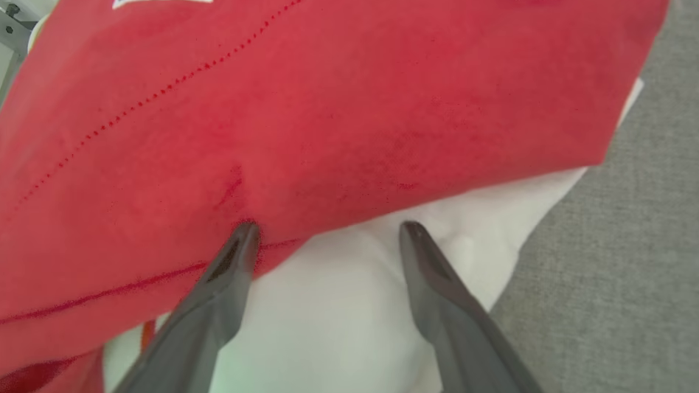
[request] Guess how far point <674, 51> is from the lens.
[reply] 113 mm
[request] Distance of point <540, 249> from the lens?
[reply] 100 mm
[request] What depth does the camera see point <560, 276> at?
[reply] 97 mm
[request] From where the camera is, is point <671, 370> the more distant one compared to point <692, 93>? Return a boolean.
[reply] false
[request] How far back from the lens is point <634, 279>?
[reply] 94 mm
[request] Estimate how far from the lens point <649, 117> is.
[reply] 107 mm
